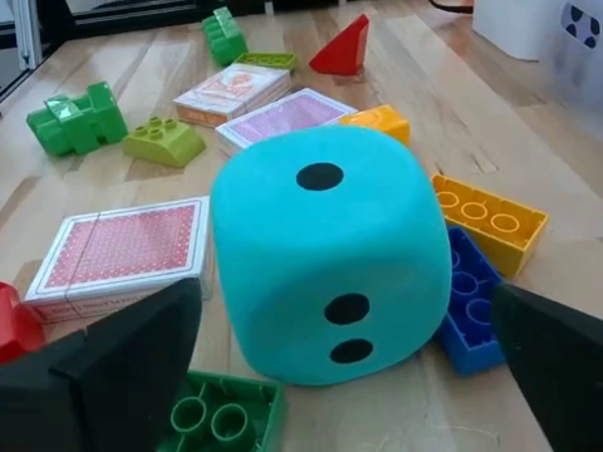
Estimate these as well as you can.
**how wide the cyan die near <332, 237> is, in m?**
roughly 0.076m

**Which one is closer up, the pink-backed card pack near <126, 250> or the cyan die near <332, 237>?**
the cyan die

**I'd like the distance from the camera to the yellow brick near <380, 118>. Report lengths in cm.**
roughly 27.5cm

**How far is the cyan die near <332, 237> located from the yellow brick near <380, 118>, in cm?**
roughly 17.5cm

